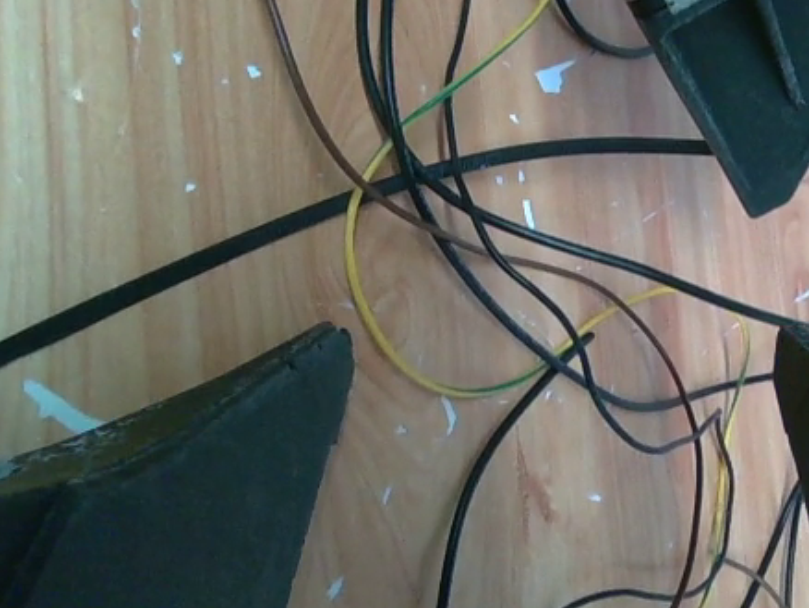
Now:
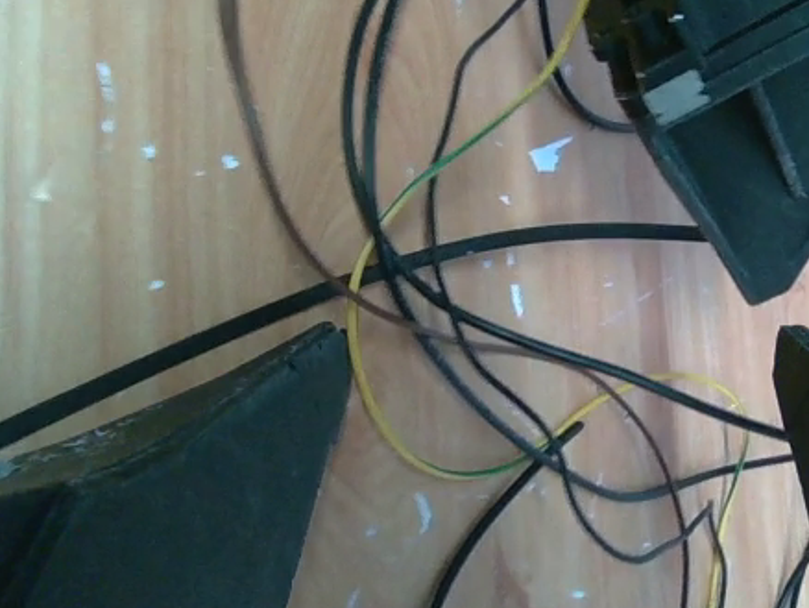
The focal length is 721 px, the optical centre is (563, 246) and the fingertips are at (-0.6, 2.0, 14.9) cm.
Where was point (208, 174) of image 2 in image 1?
[233, 82]
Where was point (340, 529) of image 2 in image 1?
[372, 425]
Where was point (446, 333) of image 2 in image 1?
[464, 239]
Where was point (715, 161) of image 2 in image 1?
[719, 66]
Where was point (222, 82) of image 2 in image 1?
out of view
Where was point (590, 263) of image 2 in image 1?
[596, 181]
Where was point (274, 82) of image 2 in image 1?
out of view
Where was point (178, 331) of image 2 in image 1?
[212, 234]
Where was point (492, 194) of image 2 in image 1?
[502, 114]
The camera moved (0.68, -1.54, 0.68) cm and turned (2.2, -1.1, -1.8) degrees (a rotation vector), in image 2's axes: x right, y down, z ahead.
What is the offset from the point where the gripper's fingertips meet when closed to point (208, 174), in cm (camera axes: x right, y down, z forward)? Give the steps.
Match in image 1: (233, 82)
Lens distortion: small
With the camera's turn undone = (233, 82) rotated by (-2.2, 1.1, 1.8) degrees = (257, 102)
Disparity in y = 102 - 174 = -72 px
Pixels from centre = 102 - 246 = -144 px
Depth = (focal length * move down - pixels from centre * move ahead) / disparity = (721 * (-1.54) - (-144) * 0.68) / (-72) = (-1110.34 - (-97.92)) / (-72) = -1012.42 / (-72) = 14.1 cm
Right of the camera = (x - centre x) * depth / focal length = (208 - 563) * 14.1 / 721 = -6.9 cm
Down from the camera = (y - centre y) * depth / focal length = (174 - 246) * 14.1 / 721 = -1.4 cm
From the fingertips = (right, down, depth) - fingertips = (-6.9, -1.4, 14.1) - (-0.6, 2.0, 14.9) = (-6.3, -3.4, -0.8) cm
Between the fingers? no
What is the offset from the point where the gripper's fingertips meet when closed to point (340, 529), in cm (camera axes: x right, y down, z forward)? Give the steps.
Match in image 1: (372, 425)
Lens distortion: small
With the camera's turn undone = (372, 425) rotated by (-2.2, 1.1, 1.8) degrees = (379, 448)
Disparity in y = 448 - 529 = -81 px
Pixels from centre = 448 - 246 = 202 px
Depth = (focal length * move down - pixels from centre * move ahead) / disparity = (721 * (-1.54) - 202 * 0.68) / (-81) = (-1110.34 - 137.36) / (-81) = -1247.7 / (-81) = 15.4 cm
Right of the camera = (x - centre x) * depth / focal length = (340 - 563) * 15.4 / 721 = -4.8 cm
Down from the camera = (y - centre y) * depth / focal length = (529 - 246) * 15.4 / 721 = 6.0 cm
From the fingertips = (right, down, depth) - fingertips = (-4.8, 6.0, 15.4) - (-0.6, 2.0, 14.9) = (-4.2, 4.0, 0.5) cm
Between the fingers? no
